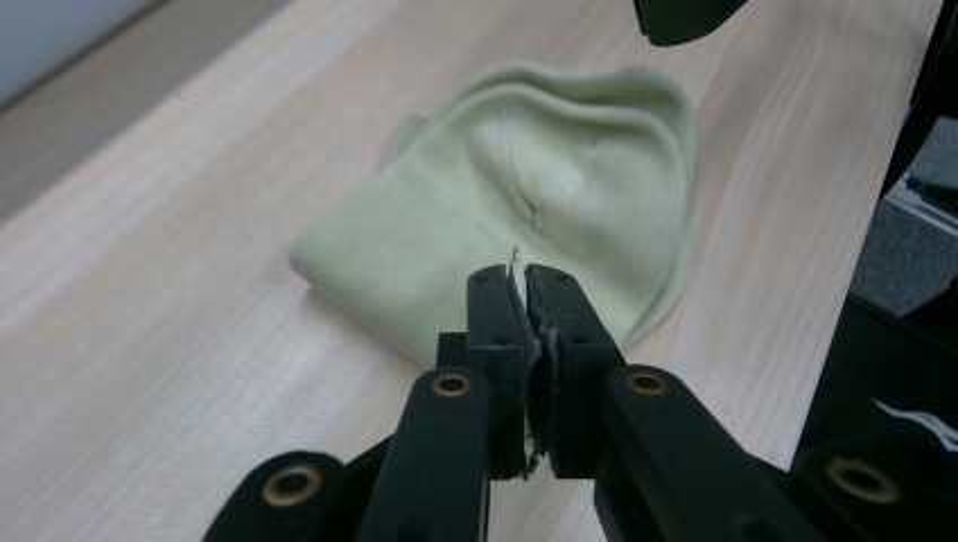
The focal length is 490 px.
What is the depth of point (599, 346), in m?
0.07
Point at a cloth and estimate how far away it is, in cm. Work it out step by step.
Location: (543, 170)
Edges: (307, 233), (688, 190)
Size in pixels = √((688 - 307)² + (233 - 190)²) = 383 px
Real size ≈ 11.4 cm
Distance = focal length · real size / size in pixels = 490 · 11.4 / 383 = 14.6 cm
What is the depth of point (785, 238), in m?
0.17
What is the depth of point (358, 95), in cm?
17.0
